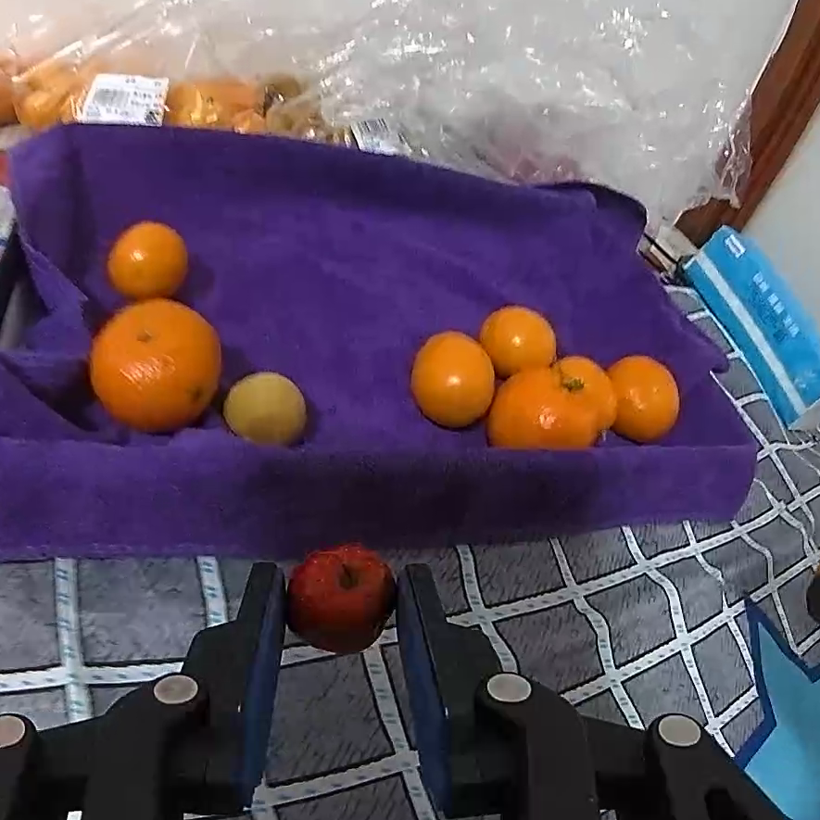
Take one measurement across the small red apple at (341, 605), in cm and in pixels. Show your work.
True size ≈ 2.3 cm
Edge pixels: (341, 545), (341, 654)
Size in pixels = 654 − 545 = 109 px
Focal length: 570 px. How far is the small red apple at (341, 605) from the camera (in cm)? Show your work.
Depth = focal length × true size ÷ size in pixels = 570 × 2.3 ÷ 109 = 12.0 cm
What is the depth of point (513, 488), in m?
0.173
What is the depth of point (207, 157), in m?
0.255
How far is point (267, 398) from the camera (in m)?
0.173
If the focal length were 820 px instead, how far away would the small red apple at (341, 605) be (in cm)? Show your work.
Depth = focal length × true size ÷ size in pixels = 820 × 2.3 ÷ 109 = 17.3 cm
